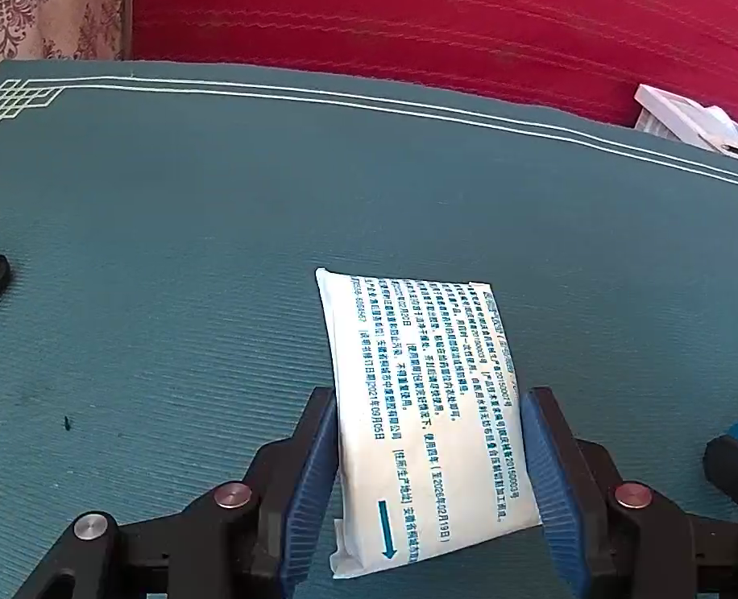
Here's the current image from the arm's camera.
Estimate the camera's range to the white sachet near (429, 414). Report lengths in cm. around 11.3 centimetres
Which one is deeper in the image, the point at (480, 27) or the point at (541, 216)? the point at (480, 27)
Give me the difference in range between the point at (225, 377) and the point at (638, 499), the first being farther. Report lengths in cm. around 9.4 centimetres
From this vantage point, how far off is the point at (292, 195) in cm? around 23.7 centimetres
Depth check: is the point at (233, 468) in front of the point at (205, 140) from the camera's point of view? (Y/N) Y
